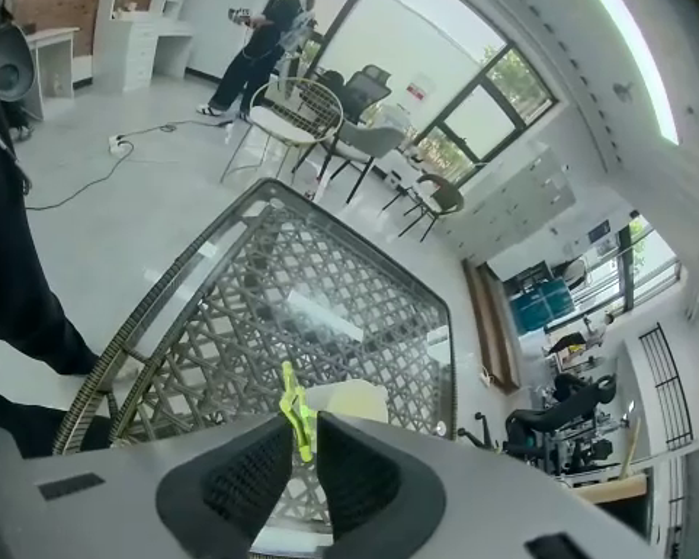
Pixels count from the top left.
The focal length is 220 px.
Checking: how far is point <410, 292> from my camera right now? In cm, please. 59.1 centimetres
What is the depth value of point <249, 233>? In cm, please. 37.2 centimetres
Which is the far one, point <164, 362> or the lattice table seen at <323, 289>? the lattice table seen at <323, 289>
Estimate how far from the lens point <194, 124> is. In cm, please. 145.8 centimetres
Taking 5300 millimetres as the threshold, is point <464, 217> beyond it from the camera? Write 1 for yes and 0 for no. 0
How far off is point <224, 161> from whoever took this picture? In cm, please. 139.9 centimetres
